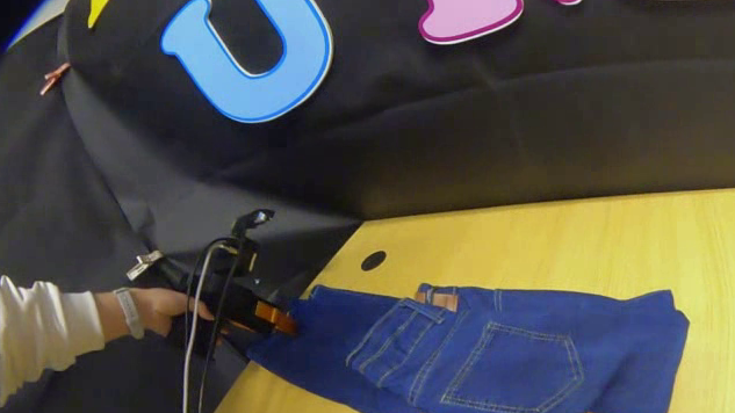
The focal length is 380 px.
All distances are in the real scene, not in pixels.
Operator: I'd like to know the distance between the spot at (685,295) and the spot at (358,241).
Robot: Approximately 24.4 inches.
Operator: The spot at (540,369) and the spot at (358,241): which one is nearer to the camera?
Robot: The spot at (540,369) is the nearer one.
Operator: Is it the spot at (611,79) or the spot at (325,378) that's farther from the camera?
Robot: That's the spot at (325,378).
